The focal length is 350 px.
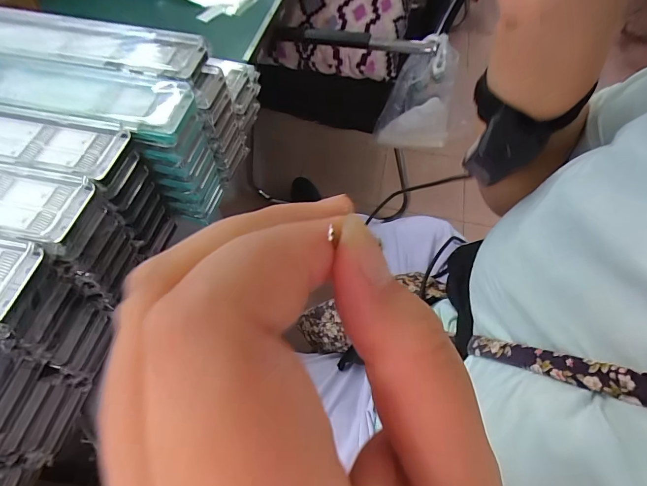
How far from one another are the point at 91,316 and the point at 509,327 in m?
0.332

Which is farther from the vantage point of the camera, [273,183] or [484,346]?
[273,183]

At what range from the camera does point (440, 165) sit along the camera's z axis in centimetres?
111.0

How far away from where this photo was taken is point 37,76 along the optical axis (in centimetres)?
32.9

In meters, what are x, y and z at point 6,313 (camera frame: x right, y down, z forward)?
(-0.207, 0.046, 0.226)

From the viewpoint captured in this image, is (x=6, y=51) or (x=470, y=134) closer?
(x=6, y=51)

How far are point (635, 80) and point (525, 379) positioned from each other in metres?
0.226

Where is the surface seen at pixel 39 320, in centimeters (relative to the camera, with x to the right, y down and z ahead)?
(-20.9, 5.7, 25.5)

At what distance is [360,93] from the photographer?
72.4 cm

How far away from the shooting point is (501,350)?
0.731 ft

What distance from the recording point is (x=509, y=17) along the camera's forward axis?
0.188 meters

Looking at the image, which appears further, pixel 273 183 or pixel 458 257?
pixel 273 183

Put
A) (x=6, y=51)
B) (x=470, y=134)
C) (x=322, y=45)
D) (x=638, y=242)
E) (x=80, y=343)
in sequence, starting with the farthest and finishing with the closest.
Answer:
(x=470, y=134)
(x=322, y=45)
(x=6, y=51)
(x=80, y=343)
(x=638, y=242)

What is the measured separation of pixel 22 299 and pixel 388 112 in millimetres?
692

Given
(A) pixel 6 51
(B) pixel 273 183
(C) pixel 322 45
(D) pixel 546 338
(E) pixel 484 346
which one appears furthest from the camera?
(B) pixel 273 183

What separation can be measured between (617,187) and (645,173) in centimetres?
1.2

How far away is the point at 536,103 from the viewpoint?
0.217 m

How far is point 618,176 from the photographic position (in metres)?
0.177

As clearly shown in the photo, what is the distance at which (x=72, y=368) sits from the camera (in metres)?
0.290

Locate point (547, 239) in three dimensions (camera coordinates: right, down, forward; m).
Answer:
(0.126, -0.002, 0.195)

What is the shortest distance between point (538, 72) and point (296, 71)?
63.0 centimetres

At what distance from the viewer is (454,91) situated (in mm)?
684
